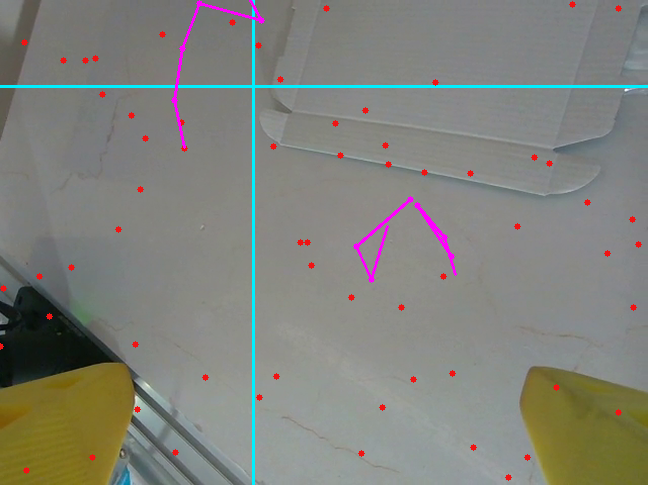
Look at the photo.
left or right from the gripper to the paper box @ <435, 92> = Right.
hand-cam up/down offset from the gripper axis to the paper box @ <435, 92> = Up: 4.2 cm.
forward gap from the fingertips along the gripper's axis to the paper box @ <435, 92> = 22.2 cm.
